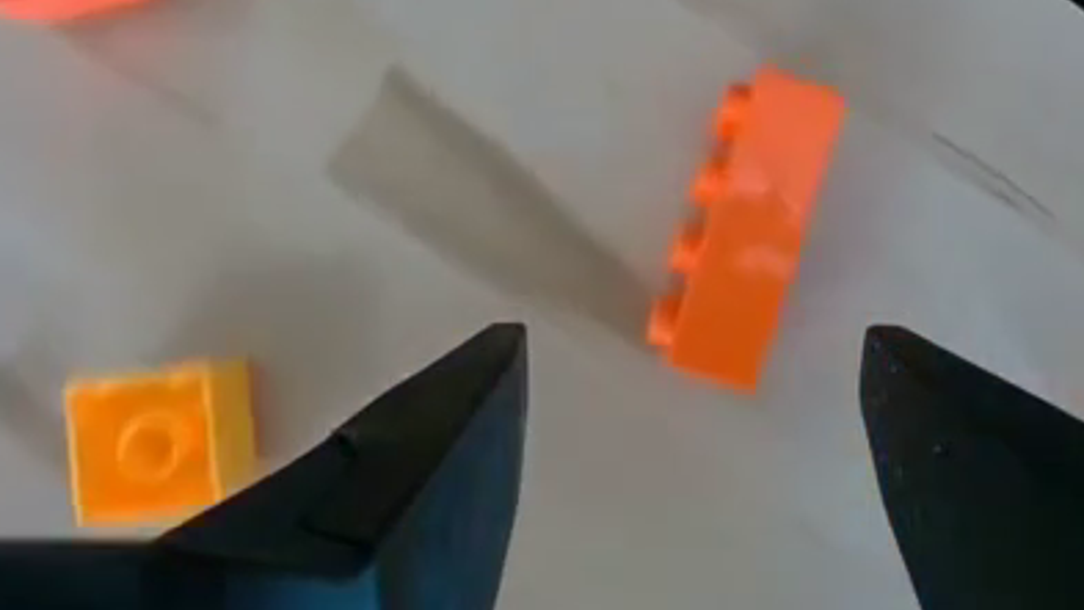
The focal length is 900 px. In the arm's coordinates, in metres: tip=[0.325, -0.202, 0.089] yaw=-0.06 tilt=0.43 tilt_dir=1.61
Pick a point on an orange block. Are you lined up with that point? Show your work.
Orange block: pixel (746, 227)
Going straight down, the gripper lands at: (697, 336)
Offset right in the image ≈ 0.011 m
Offset up in the image ≈ 0.023 m
Image right, in the arm's axes = (cos(yaw), sin(yaw)) = (cos(-0.06), sin(-0.06)) = (0.998, -0.060)
Image up, in the arm's axes = (-sin(yaw), cos(yaw)) = (0.060, 0.998)
Move = offset right · image right + offset up · image up = 0.011 · (0.998, -0.060) + 0.023 · (0.060, 0.998) = (0.012, 0.022) m
Goal = tip + move = (0.325, -0.202) + (0.012, 0.022) = (0.337, -0.180) m
Length of the move = √(0.012² + 0.022²) = 0.025 m
Lined up (within 0.02 m)? 0.025 ≥ 0.02, so no
